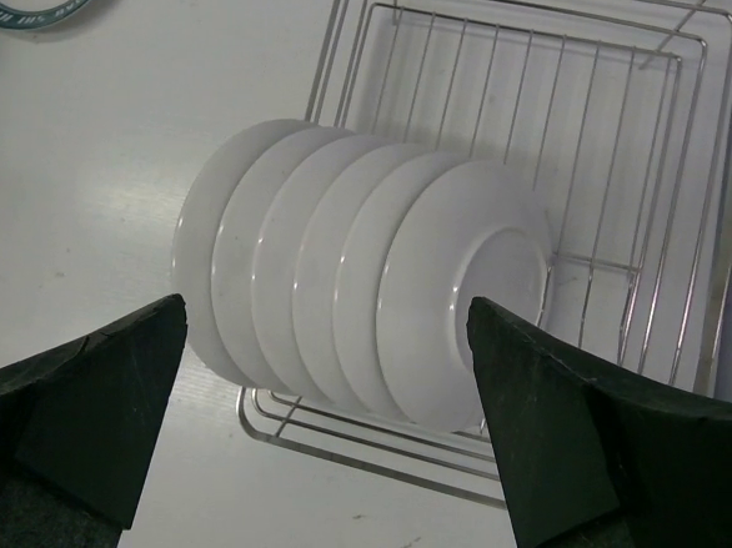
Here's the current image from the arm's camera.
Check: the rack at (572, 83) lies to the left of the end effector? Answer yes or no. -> No
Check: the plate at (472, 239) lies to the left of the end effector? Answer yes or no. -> No
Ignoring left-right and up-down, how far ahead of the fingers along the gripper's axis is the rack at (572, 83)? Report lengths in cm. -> Approx. 32.1 centimetres
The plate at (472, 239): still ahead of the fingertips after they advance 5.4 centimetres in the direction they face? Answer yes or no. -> Yes
